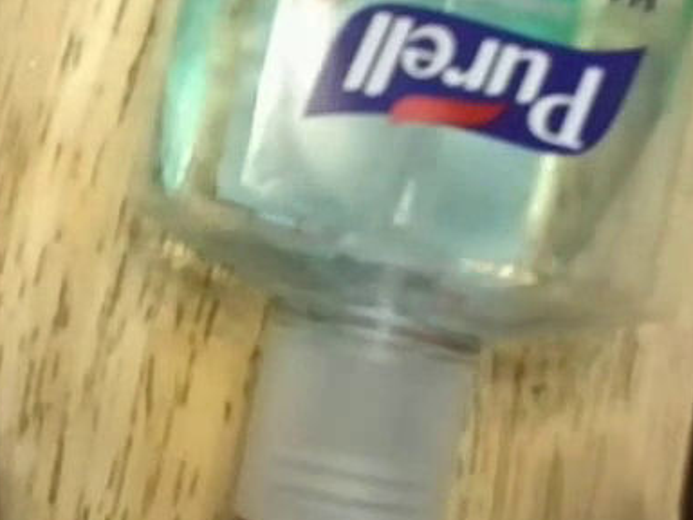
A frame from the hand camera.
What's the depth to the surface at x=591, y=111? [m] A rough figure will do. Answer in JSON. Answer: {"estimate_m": 0.16}
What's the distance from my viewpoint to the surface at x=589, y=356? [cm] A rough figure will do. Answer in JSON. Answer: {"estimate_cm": 21}
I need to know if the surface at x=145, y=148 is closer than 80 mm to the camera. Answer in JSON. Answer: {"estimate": false}
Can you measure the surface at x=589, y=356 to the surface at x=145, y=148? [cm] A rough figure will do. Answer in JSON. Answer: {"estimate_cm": 8}
